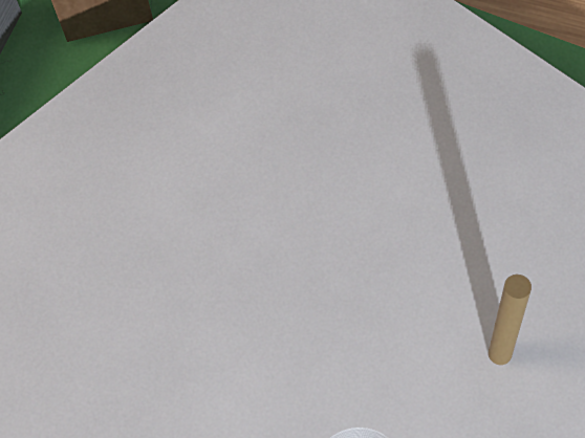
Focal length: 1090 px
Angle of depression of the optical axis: 59°
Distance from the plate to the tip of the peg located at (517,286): 1.5 inches
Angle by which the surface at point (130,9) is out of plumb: 0°
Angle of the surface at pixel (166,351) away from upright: 90°
